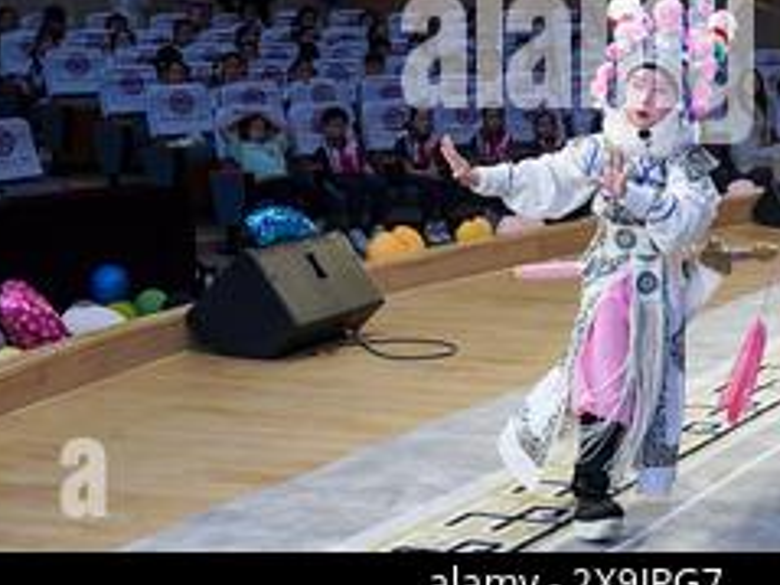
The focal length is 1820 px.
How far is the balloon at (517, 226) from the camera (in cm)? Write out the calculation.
Edge pixels: (497, 224), (543, 227)
True size ≈ 23.7 cm
Size in pixels = √((543 − 497)² + (227 − 224)²) = 46 px
Distance = focal length × true size ÷ size in pixels = 1820 × 23.7 ÷ 46 = 937.7 cm
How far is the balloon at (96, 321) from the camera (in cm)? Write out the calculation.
Edge pixels: (65, 330), (122, 314)
True size ≈ 23.8 cm
Size in pixels = √((122 − 65)² + (330 − 314)²) = 59 px
Distance = focal length × true size ÷ size in pixels = 1820 × 23.8 ÷ 59 = 734.2 cm
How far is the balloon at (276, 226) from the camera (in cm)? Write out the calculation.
Edge pixels: (242, 232), (312, 218)
True size ≈ 28.3 cm
Size in pixels = √((312 − 242)² + (232 − 218)²) = 71 px
Distance = focal length × true size ÷ size in pixels = 1820 × 28.3 ÷ 71 = 725.4 cm
